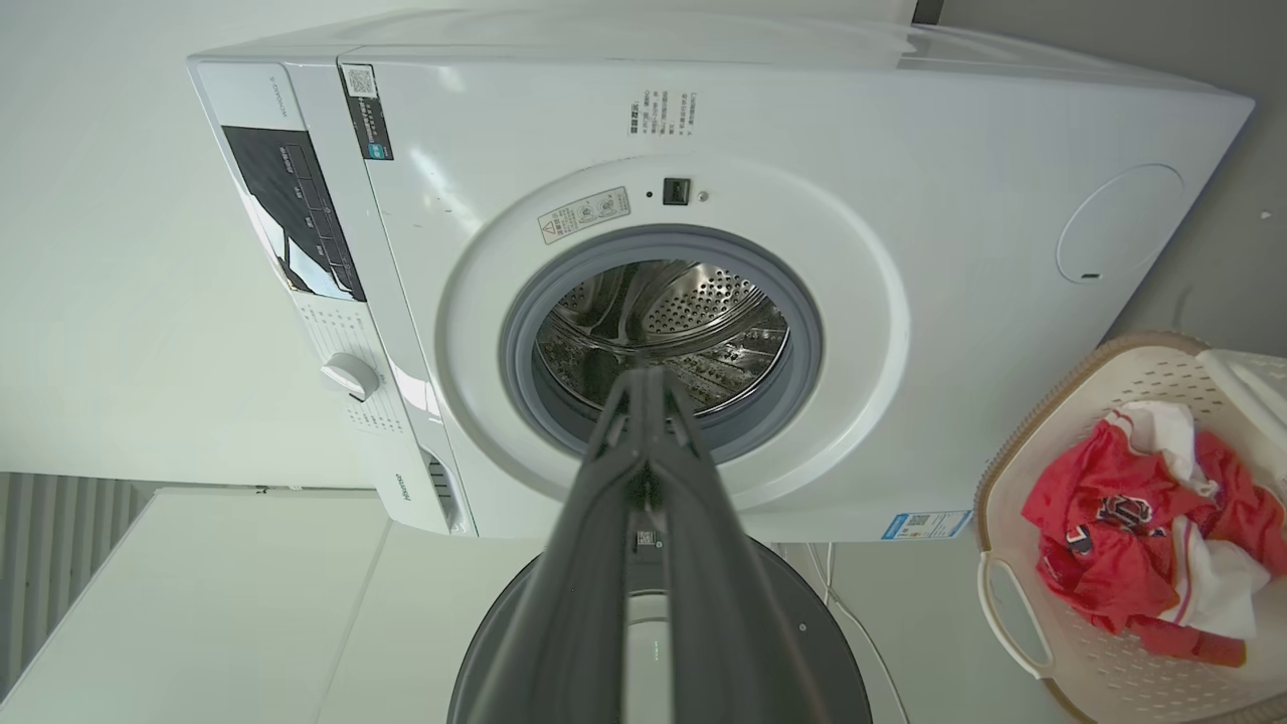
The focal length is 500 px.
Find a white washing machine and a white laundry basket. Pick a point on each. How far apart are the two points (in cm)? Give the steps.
White washing machine: at (838, 214), depth ≈ 42.5 cm
White laundry basket: at (1114, 685), depth ≈ 39.8 cm
Offset in the image plane ≈ 46.8 cm
Depth offset = 42.5 - 39.8 = 2.7 cm
Total distance = √(offset in the image plane² + depth offset²) = √(46.8² + 2.7²) = 46.9 cm
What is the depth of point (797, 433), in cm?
60.2
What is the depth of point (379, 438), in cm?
59.5
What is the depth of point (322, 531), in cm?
143.9
